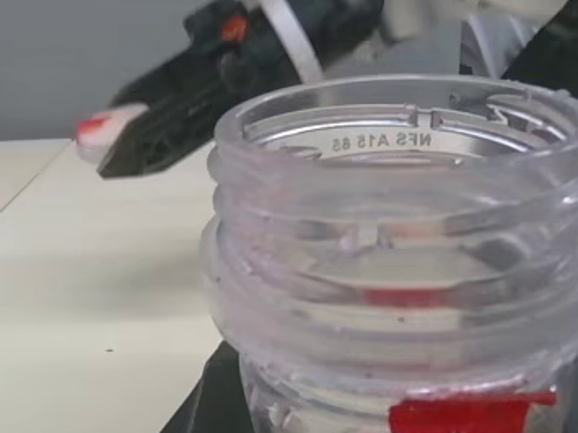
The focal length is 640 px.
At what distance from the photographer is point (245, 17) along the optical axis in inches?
12.07

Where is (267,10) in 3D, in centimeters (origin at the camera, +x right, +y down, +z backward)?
(-0.9, -9.4, -30.2)

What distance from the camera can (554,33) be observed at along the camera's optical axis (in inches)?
12.33

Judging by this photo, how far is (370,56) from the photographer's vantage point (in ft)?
1.100

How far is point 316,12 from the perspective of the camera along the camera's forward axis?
30.8 cm

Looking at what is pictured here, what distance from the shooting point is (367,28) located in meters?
0.320

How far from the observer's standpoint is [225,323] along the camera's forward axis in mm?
62

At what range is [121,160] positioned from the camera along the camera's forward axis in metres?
0.314

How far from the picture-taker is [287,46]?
30.2 centimetres

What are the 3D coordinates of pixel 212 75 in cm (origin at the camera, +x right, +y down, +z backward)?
(-3.5, -6.4, -30.4)

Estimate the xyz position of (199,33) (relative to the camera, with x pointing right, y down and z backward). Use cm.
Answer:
(-4.2, -8.6, -31.3)

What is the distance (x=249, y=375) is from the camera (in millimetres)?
63
